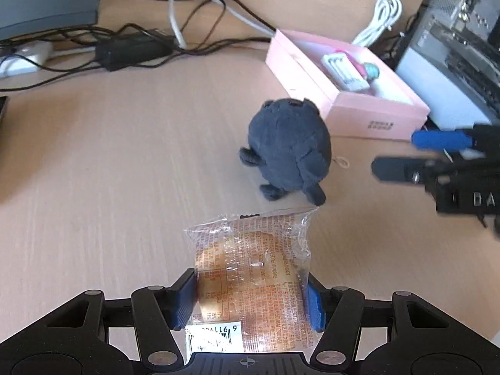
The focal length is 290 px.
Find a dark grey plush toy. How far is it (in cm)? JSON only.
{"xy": [290, 149], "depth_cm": 21.0}
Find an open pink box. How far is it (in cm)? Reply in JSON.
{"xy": [370, 115], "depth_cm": 31.8}
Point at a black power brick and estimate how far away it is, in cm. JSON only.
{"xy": [131, 49], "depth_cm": 31.4}
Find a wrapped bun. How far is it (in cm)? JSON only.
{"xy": [249, 267], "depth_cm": 13.7}
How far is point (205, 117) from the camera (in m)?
0.296
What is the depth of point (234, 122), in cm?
30.1
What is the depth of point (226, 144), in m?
0.277
